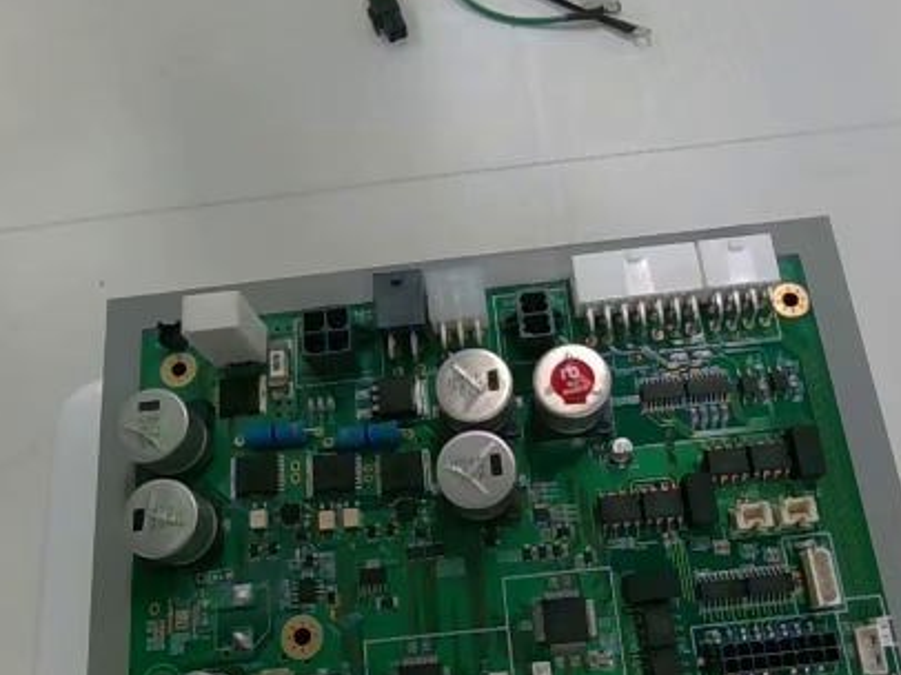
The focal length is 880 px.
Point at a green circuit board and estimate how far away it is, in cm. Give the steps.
Location: (673, 665)
Endpoints: (131, 638), (875, 562)
Apparent size = sqrt((875 - 131)^2 + (638 - 562)^2) = 748 px
Physical size: about 17.3 cm
Depth = focal length * physical size / apparent size = 880 * 17.3 / 748 = 20.4 cm
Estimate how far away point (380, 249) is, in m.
0.393
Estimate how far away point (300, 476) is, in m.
0.215
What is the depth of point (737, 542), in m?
0.201
